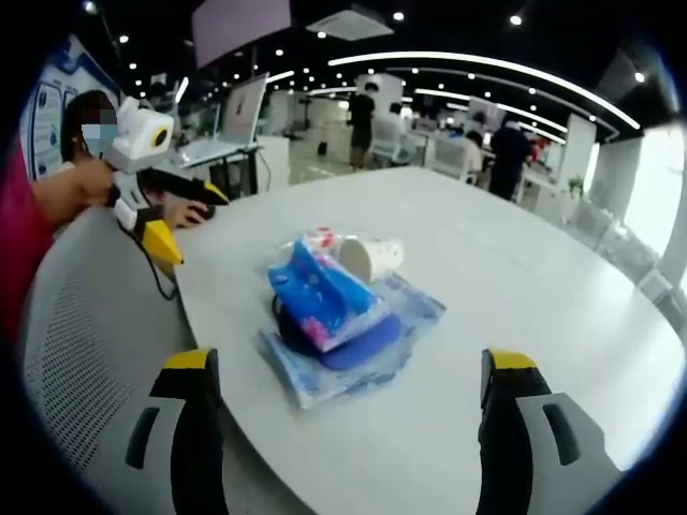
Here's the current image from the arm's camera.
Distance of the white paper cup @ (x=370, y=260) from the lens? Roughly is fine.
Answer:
about 30 cm
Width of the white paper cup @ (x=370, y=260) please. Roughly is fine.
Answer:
about 6 cm
